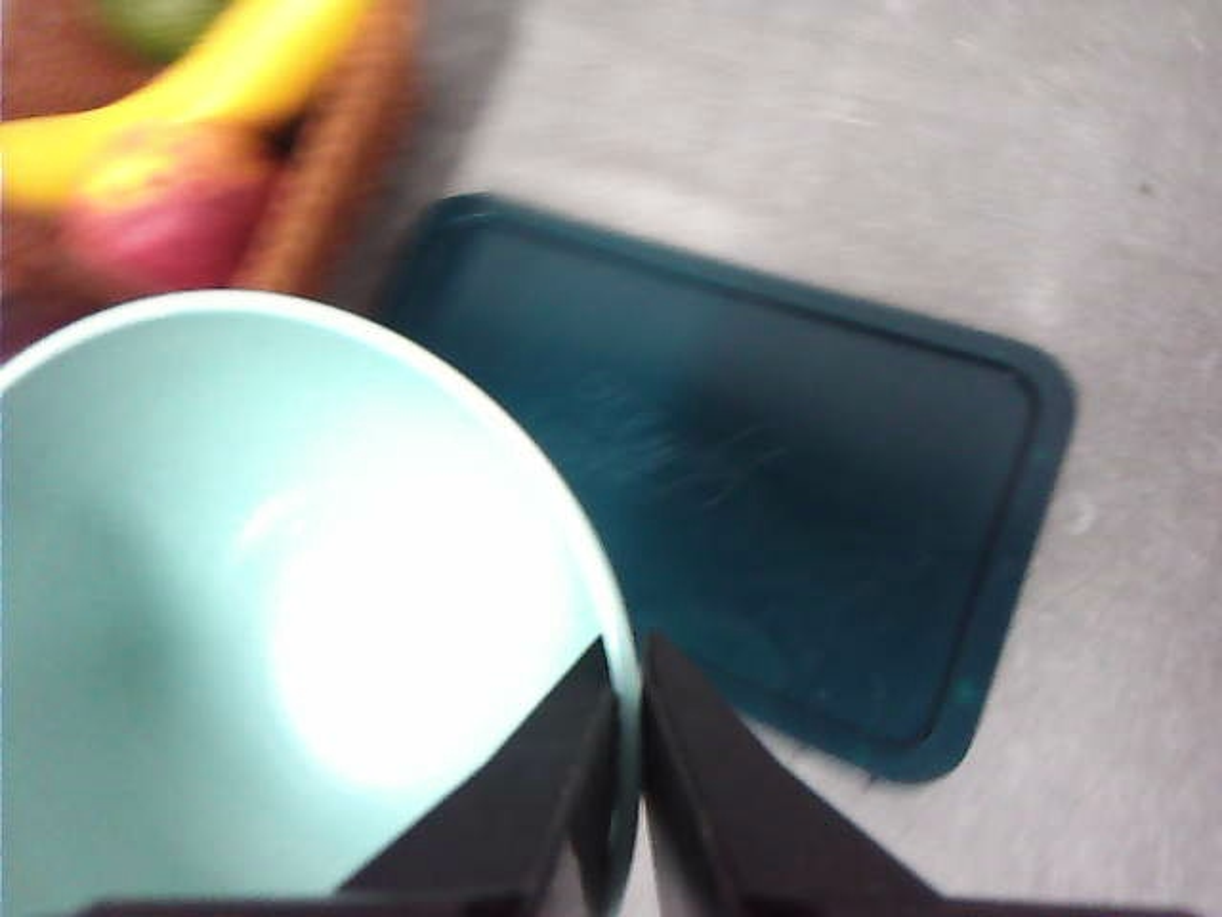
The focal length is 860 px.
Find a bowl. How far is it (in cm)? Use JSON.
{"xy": [302, 574], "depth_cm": 17.6}
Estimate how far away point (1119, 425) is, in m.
0.30
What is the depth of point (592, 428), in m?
0.34
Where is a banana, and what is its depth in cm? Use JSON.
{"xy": [256, 65], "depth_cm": 33.3}
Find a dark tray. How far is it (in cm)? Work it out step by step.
Location: (812, 472)
Edge pixels: (640, 634), (754, 274)
Size in the image = √((754 - 640)² + (634 - 274)²) = 378 px
Actual size ≈ 14.4 cm
Distance from the camera = focal length × actual size / size in the image = 860 × 14.4 / 378 = 32.8 cm
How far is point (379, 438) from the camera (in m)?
0.16
